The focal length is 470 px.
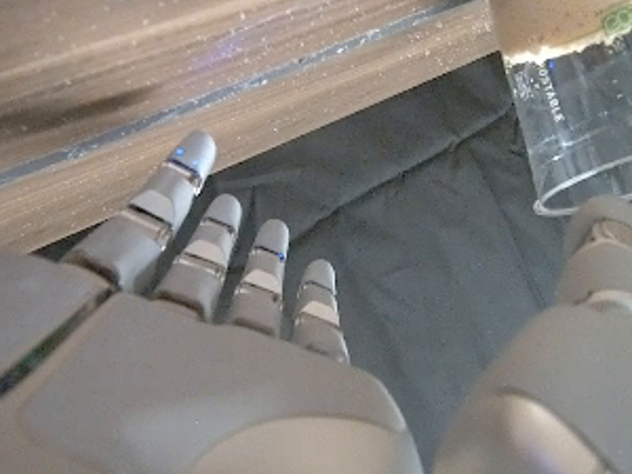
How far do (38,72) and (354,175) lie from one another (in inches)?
17.24

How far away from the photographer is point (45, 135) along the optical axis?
0.605ft

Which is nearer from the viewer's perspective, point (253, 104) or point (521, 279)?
point (253, 104)

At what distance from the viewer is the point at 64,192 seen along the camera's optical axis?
282 millimetres

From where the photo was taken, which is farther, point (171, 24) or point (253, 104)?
point (253, 104)

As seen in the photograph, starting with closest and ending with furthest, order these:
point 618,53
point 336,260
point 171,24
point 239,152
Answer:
point 171,24 → point 618,53 → point 239,152 → point 336,260

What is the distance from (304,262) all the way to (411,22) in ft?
1.018

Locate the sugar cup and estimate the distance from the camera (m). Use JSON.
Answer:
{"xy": [597, 55], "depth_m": 0.220}

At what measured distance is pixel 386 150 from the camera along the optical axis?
56.5 centimetres

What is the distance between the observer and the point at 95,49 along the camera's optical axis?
0.138 meters

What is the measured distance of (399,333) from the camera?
56.4cm

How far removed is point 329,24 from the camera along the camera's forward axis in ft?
0.687

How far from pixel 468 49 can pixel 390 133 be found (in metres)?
0.126

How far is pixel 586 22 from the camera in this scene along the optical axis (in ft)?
0.715

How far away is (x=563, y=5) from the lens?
0.221 metres

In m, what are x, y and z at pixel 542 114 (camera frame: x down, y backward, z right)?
(-0.059, -0.244, 0.118)

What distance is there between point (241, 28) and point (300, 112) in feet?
0.723

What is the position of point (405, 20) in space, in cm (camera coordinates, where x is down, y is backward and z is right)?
(-11.3, -26.1, 5.0)
